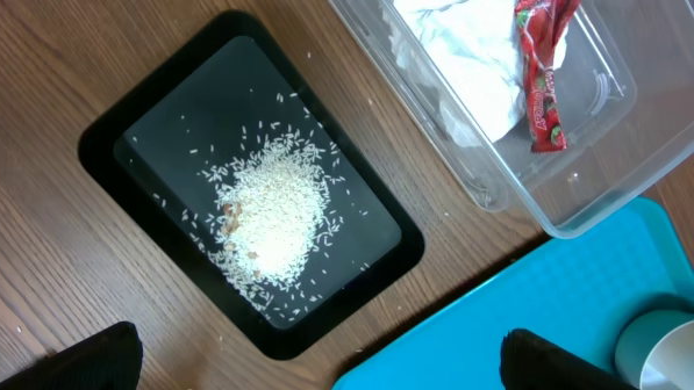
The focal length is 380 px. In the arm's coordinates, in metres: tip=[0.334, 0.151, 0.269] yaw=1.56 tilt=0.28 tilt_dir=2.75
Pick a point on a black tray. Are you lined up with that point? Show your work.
Black tray: at (209, 93)
Where the gripper would land: (291, 190)
Offset right in the image: about -0.073 m
Offset up in the image: about 0.089 m
Image right, in the arm's axes = (cos(yaw), sin(yaw)) = (cos(1.56), sin(1.56)) = (0.011, 1.000)
Image up, in the arm's axes = (-sin(yaw), cos(yaw)) = (-1.000, 0.011)
Move = offset right * image right + offset up * image up = -0.073 * (0.011, 1.000) + 0.089 * (-1.000, 0.011) = (-0.090, -0.072) m
New position = tip + move = (0.334, 0.151) + (-0.090, -0.072) = (0.244, 0.079) m
Distance to move = sqrt((-0.090)^2 + (-0.072)^2) = 0.115 m
Lined up (within 0.02 m)? 0.115 >= 0.02, so no
